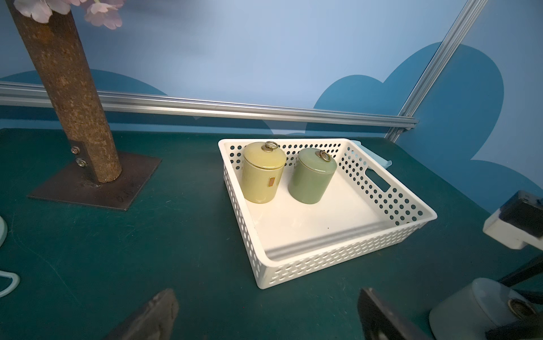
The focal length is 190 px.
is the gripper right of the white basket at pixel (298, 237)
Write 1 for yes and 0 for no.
0
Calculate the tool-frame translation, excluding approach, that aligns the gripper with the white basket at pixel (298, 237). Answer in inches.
right: 2.1, down: 5.4
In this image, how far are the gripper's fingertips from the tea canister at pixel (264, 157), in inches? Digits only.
9.7
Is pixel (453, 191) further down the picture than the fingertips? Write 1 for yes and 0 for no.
0
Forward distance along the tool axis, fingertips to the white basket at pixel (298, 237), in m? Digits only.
0.192
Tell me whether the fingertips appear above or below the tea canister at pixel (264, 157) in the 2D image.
below
